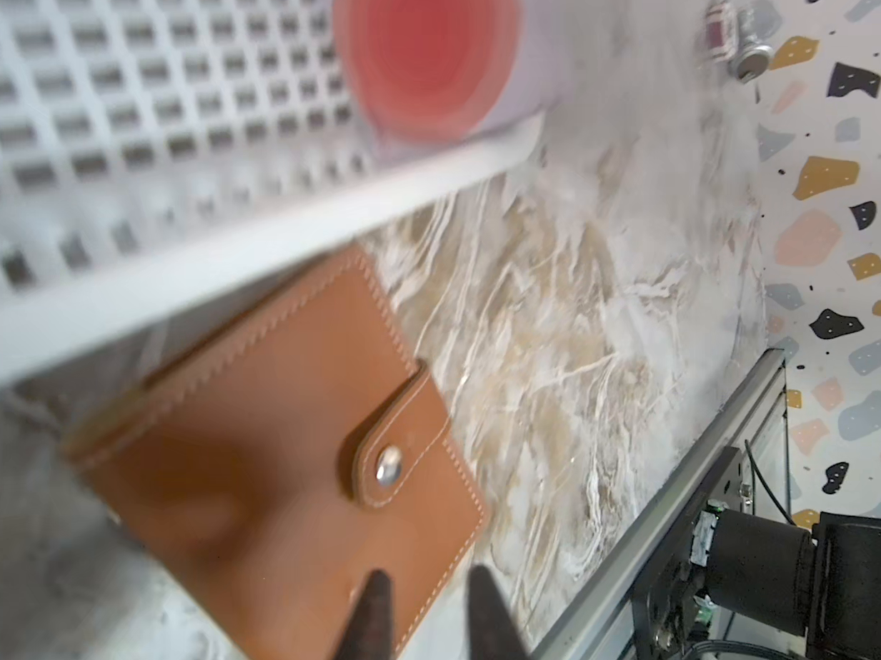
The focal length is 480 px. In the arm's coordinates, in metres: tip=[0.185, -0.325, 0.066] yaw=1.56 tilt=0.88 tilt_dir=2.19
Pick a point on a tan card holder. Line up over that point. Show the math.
Tan card holder: pixel (277, 466)
Spot straight below the gripper: (315, 540)
Offset right in the image ~ -0.011 m
Offset up in the image ~ 0.020 m
Image right, in the arm's axes = (cos(yaw), sin(yaw)) = (cos(1.56), sin(1.56)) = (0.011, 1.000)
Image up, in the arm's axes = (-sin(yaw), cos(yaw)) = (-1.000, 0.011)
Move = offset right * image right + offset up * image up = -0.011 * (0.011, 1.000) + 0.020 * (-1.000, 0.011) = (-0.020, -0.011) m
New position = tip + move = (0.185, -0.325) + (-0.020, -0.011) = (0.165, -0.336) m
Distance to move = sqrt((-0.020)**2 + (-0.011)**2) = 0.023 m
Lined up before moving (within 0.02 m)? 0.023 >= 0.02, so no
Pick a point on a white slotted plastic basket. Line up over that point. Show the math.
White slotted plastic basket: pixel (53, 129)
Spot straight below the gripper: (315, 540)
Offset right in the image ~ -0.052 m
Offset up in the image ~ 0.087 m
Image right, in the arm's axes = (cos(yaw), sin(yaw)) = (cos(1.56), sin(1.56)) = (0.011, 1.000)
Image up, in the arm's axes = (-sin(yaw), cos(yaw)) = (-1.000, 0.011)
Move = offset right * image right + offset up * image up = -0.052 * (0.011, 1.000) + 0.087 * (-1.000, 0.011) = (-0.088, -0.051) m
New position = tip + move = (0.185, -0.325) + (-0.088, -0.051) = (0.097, -0.376) m
Distance to move = sqrt((-0.088)**2 + (-0.051)**2) = 0.102 m
Lined up before moving (within 0.02 m)? 0.102 >= 0.02, so no
